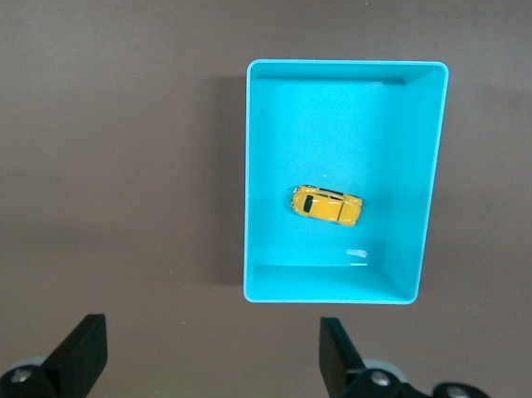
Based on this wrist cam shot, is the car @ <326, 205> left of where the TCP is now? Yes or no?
No.
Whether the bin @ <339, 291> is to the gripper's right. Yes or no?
Yes.
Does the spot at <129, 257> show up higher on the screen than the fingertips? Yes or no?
Yes.
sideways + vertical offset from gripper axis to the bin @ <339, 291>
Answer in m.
0.154 to the right; 0.118 down
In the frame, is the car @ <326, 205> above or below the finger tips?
Above.
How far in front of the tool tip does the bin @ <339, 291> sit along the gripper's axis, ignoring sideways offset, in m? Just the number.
0.332
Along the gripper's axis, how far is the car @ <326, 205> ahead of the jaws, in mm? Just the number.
369
